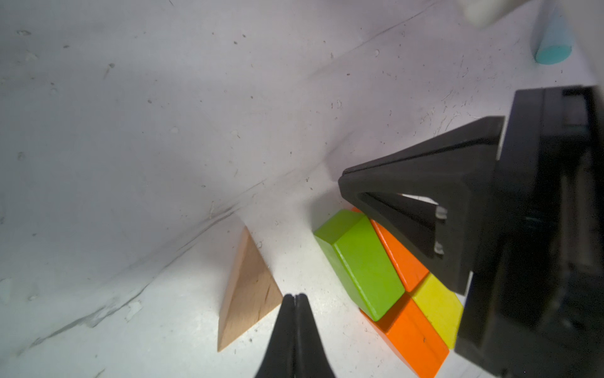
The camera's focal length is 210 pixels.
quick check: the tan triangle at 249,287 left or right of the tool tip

left

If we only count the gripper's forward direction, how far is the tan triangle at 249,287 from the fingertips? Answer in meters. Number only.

0.015

